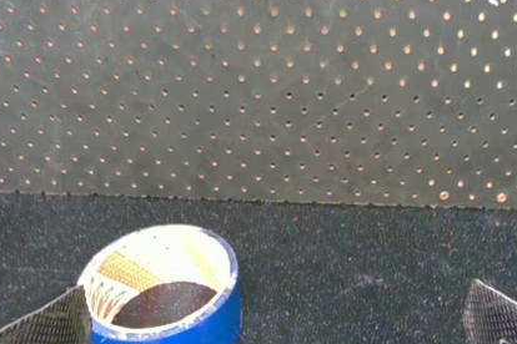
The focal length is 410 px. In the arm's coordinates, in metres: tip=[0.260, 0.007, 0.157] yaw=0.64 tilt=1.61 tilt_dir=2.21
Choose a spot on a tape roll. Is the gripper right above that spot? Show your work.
Tape roll: at (161, 304)
Going straight down, the gripper lands: below the image
Offset right in the image ≈ -0.085 m
Offset up in the image ≈ 0.108 m
Image right, in the arm's axes = (cos(yaw), sin(yaw)) = (cos(0.64), sin(0.64)) = (0.802, 0.597)
Image up, in the arm's axes = (-sin(yaw), cos(yaw)) = (-0.597, 0.802)
Move = offset right * image right + offset up * image up = -0.085 * (0.802, 0.597) + 0.108 * (-0.597, 0.802) = (-0.133, 0.036) m
New position = tip + move = (0.260, 0.007) + (-0.133, 0.036) = (0.127, 0.043) m
Length of the move = sqrt((-0.133)^2 + 0.036^2) = 0.138 m
Lined up (within 0.02 m)? 0.138 >= 0.02, so no
